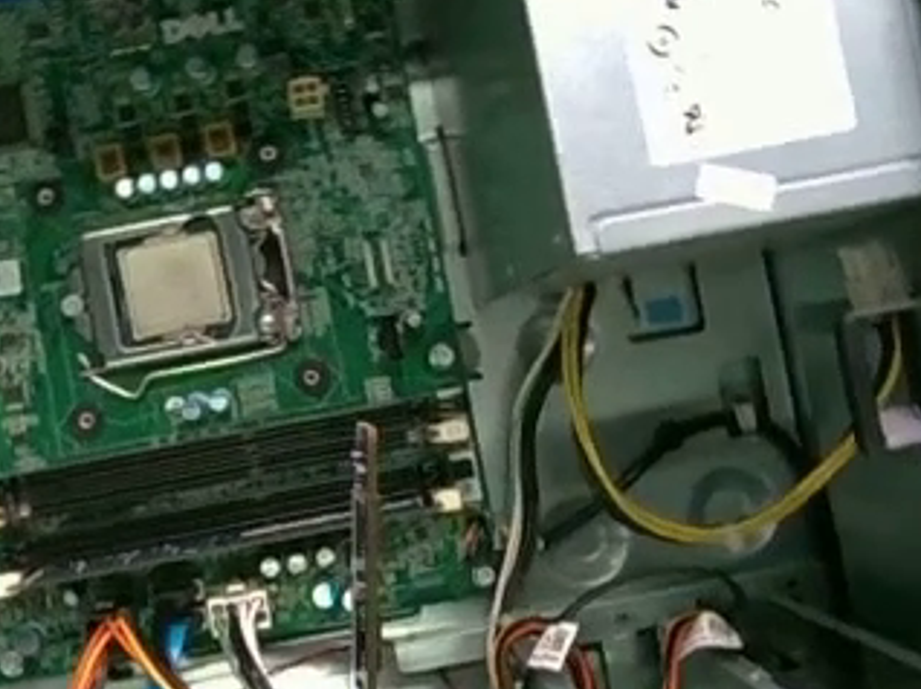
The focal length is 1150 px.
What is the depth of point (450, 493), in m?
0.353
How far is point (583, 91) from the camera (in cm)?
23.5
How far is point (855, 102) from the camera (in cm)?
23.4
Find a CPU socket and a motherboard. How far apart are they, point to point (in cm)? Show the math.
CPU socket: at (192, 285), depth ≈ 37.1 cm
Motherboard: at (70, 241), depth ≈ 37.8 cm
Difference across the image ≈ 4.3 cm
Depth difference = 37.8 − 37.1 = 0.7 cm
Distance = √(difference across the image² + depth difference²) = √(4.3² + 0.7²) = 4.4 cm
